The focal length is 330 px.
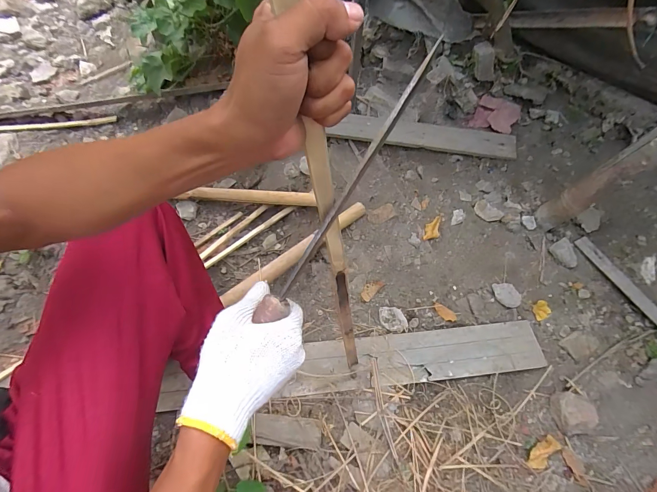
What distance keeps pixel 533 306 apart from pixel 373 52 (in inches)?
36.93

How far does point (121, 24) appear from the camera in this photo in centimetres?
130.3

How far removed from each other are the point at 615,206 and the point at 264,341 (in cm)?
105.4

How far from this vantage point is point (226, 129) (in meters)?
0.225

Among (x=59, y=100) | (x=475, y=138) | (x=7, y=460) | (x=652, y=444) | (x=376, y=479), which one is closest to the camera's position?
(x=7, y=460)

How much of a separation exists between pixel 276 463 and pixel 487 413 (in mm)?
442

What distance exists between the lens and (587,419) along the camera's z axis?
2.151 feet

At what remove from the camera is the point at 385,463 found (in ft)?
2.051

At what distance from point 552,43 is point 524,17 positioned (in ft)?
0.580

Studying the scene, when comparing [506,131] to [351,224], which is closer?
[351,224]

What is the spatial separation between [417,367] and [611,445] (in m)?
0.406

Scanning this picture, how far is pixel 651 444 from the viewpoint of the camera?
66.9 centimetres

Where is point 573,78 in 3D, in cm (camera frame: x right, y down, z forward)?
(75.8, -52.1, 101.3)

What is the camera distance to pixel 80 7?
1.346 m

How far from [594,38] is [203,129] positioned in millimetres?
1219

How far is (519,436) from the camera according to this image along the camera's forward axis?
0.665m

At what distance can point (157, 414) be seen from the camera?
0.654m

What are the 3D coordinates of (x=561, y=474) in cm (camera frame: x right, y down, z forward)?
(45.4, 44.6, 63.8)

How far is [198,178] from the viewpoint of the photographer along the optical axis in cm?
27.1

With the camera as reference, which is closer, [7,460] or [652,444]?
[7,460]

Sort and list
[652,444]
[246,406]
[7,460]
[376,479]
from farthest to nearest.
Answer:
[652,444] → [376,479] → [7,460] → [246,406]

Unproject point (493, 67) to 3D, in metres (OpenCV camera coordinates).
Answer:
(0.519, -0.562, 1.030)

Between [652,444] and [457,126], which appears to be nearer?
[652,444]
